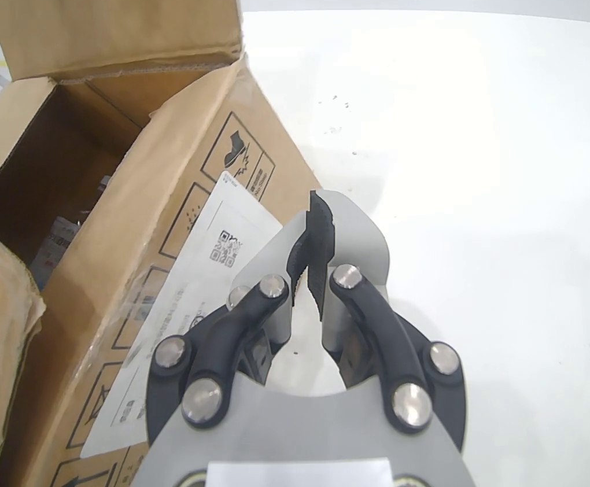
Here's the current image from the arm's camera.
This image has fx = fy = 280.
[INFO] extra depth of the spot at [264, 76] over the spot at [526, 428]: 192 mm
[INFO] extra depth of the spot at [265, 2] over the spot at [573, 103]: 1271 mm
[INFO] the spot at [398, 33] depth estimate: 291 mm
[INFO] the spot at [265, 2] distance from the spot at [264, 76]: 1639 mm
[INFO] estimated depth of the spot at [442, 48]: 263 mm
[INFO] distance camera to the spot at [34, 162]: 282 mm
